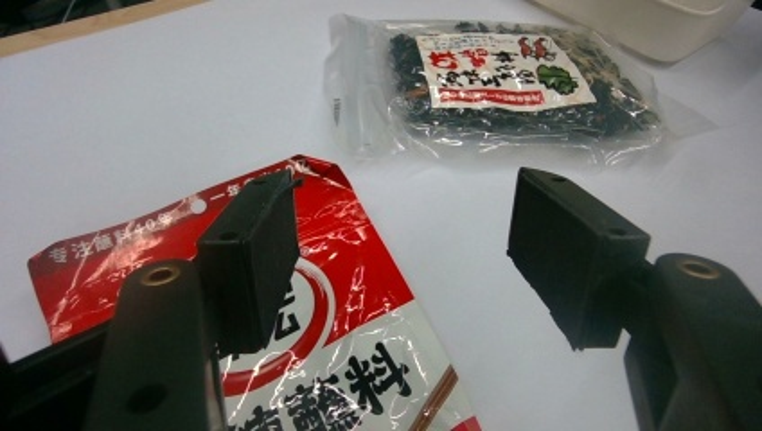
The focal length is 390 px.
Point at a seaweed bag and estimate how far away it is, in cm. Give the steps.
Pixel: (446, 88)
Opposite edges: (325, 85), (654, 95)
Apparent size = sqrt((654 - 325)^2 + (95 - 85)^2) = 329 px
Actual size ≈ 26.1 cm
Depth = focal length * actual size / apparent size = 390 * 26.1 / 329 = 30.9 cm
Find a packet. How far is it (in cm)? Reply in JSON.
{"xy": [353, 372], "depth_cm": 17.3}
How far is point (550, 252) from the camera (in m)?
0.090
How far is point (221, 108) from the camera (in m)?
0.288
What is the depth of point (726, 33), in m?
0.413
